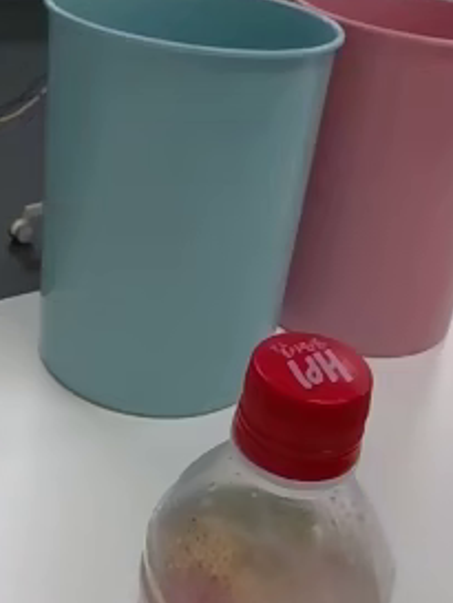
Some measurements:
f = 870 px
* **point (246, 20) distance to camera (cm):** 53
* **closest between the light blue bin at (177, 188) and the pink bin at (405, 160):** light blue bin
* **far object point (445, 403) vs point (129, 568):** point (445, 403)
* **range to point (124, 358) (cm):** 50
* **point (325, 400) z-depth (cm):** 20
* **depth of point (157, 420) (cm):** 52
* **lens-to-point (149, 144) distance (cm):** 43
